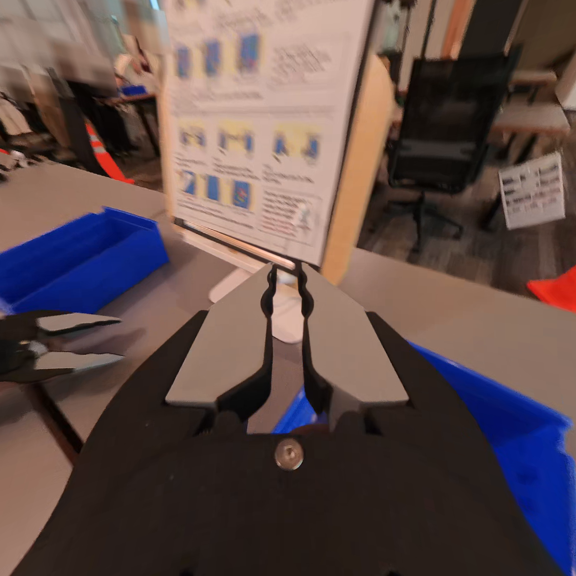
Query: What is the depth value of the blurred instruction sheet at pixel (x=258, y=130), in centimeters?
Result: Around 27.5cm.
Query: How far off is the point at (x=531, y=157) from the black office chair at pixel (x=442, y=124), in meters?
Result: About 2.664m.
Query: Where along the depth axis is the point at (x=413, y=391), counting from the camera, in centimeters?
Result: I'd say 6.6cm.
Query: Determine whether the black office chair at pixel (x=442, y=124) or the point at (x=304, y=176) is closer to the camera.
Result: The point at (x=304, y=176) is nearer the lens.
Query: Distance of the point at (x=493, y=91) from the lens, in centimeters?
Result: Its depth is about 116.9cm.
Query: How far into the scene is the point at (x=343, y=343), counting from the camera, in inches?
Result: That's 3.2in.
